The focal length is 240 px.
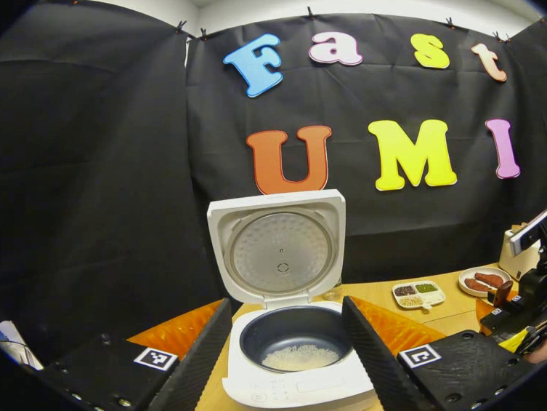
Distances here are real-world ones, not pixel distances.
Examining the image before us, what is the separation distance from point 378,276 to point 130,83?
1.203m

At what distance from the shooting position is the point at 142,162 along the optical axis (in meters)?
0.686

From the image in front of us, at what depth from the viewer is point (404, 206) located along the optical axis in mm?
718

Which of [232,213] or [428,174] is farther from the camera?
[428,174]

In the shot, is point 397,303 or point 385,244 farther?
point 385,244

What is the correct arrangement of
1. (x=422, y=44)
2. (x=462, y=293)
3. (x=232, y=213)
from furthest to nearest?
(x=422, y=44) → (x=462, y=293) → (x=232, y=213)

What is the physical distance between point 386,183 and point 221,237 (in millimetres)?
613

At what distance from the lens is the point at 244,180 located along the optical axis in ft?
2.782

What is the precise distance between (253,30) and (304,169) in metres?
0.803

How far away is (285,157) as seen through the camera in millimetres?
819

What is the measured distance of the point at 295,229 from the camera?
37.8 centimetres

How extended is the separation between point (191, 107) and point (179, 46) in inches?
14.62

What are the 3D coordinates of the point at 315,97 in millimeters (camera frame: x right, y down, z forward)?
(152, -458, 774)

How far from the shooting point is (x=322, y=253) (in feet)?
1.319

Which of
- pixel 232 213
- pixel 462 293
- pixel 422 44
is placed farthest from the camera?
pixel 422 44

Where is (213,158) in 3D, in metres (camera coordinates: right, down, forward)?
(-0.233, -0.203, 0.853)

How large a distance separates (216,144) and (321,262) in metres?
0.660

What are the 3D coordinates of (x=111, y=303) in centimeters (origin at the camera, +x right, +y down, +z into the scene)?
(-52.9, 36.0, 54.8)

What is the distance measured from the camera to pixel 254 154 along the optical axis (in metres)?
0.836

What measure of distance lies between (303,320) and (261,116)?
0.772m

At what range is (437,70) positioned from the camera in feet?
2.027

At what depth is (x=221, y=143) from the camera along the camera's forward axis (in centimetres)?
84.7

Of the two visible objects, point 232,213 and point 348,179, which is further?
point 348,179
